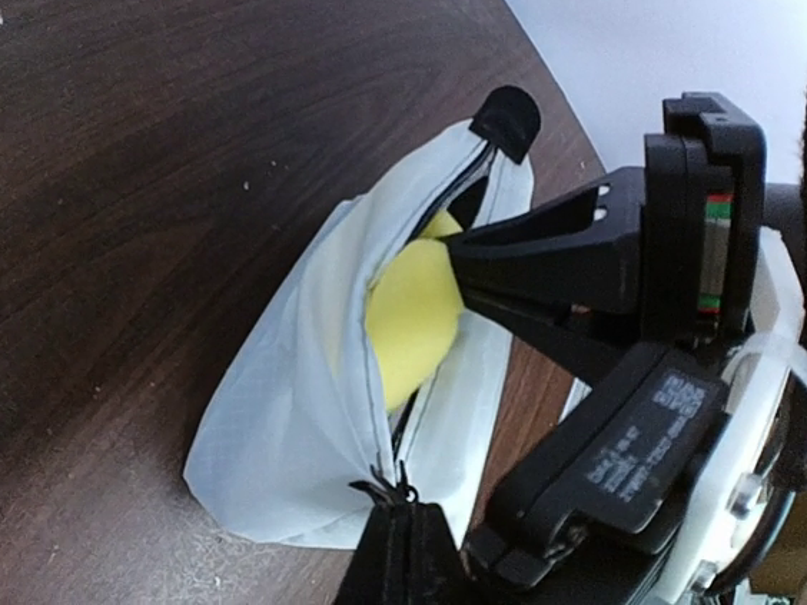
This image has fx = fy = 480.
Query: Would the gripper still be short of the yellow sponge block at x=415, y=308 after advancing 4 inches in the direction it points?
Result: nope
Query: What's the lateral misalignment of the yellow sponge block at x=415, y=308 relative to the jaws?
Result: 0.1 inches to the right
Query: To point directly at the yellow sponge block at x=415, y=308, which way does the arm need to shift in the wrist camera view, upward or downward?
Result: up
